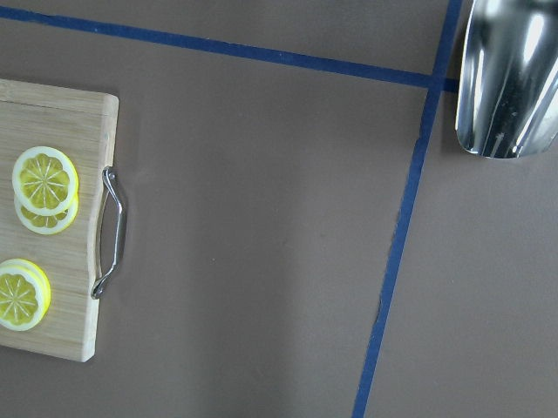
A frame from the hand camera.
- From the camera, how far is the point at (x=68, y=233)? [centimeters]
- 35.3 cm
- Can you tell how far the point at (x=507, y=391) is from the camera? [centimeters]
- 33.7 cm
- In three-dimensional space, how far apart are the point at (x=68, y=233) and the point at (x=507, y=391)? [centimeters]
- 40.0 cm
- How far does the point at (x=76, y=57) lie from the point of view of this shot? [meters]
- 0.353 m
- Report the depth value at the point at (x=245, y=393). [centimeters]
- 36.6 cm
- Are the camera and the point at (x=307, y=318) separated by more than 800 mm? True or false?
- false
